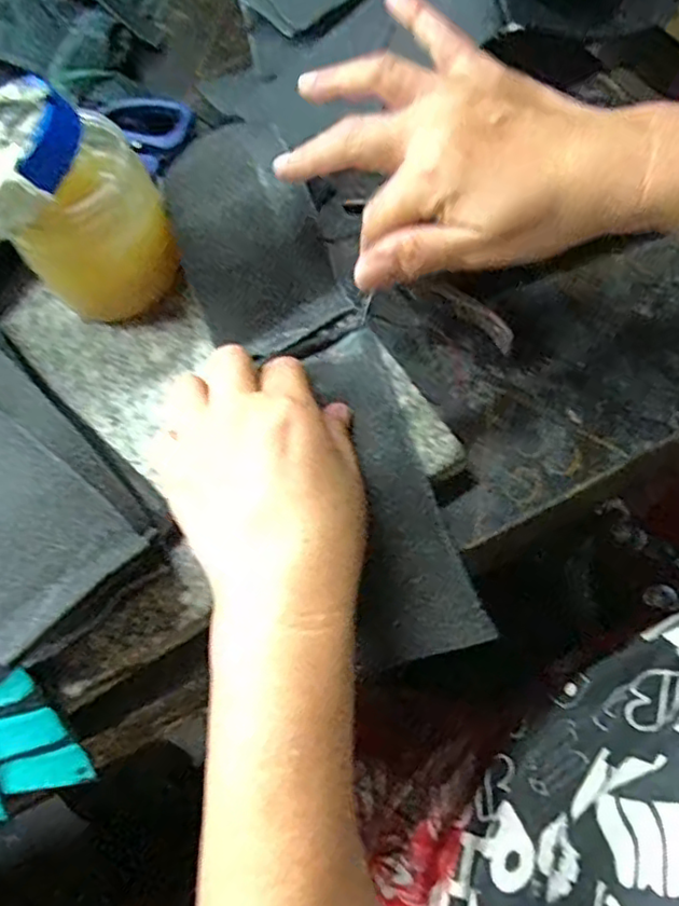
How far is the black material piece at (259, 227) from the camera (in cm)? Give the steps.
Endpoints: (205, 134), (293, 347)
True size ≈ 12.6 cm
Apparent size = √((293 - 205)² + (347 - 134)²) = 230 px
Focal length ≈ 680 px
Distance = focal length × true size / apparent size = 680 × 12.6 / 230 = 37.3 cm
